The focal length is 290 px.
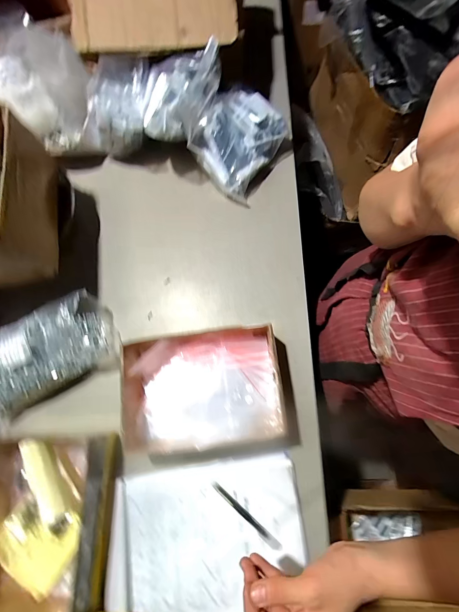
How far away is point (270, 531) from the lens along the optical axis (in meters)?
0.428

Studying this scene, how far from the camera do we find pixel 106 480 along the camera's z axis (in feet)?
1.531

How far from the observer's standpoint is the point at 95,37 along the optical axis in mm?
643

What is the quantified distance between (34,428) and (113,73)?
672mm

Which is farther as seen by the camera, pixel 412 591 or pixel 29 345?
pixel 29 345

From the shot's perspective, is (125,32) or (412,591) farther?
(125,32)

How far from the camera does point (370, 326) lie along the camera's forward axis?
1.119 ft

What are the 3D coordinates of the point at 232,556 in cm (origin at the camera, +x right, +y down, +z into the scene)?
(0.6, 38.9, 42.5)

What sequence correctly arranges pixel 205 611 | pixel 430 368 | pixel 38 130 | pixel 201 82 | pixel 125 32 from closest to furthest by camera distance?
pixel 430 368, pixel 205 611, pixel 201 82, pixel 125 32, pixel 38 130

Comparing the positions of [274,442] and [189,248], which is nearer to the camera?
[274,442]

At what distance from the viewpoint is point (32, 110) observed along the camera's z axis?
66.2 cm

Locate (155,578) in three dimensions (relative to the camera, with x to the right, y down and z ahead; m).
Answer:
(-0.113, 0.422, 0.432)

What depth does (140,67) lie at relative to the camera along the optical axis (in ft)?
1.898

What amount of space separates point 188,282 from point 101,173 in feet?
1.046

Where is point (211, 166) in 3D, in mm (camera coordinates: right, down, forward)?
(-32, -275, 604)

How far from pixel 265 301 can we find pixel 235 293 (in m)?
0.061

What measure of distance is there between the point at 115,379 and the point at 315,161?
34.89 inches

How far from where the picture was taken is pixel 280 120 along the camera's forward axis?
601mm

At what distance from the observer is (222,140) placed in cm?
57.1

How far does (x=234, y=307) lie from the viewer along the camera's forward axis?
55.4 centimetres

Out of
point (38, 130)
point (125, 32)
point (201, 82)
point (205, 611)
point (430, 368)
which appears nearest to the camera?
point (430, 368)

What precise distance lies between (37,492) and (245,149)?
67.6cm

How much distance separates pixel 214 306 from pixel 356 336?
26.5 centimetres
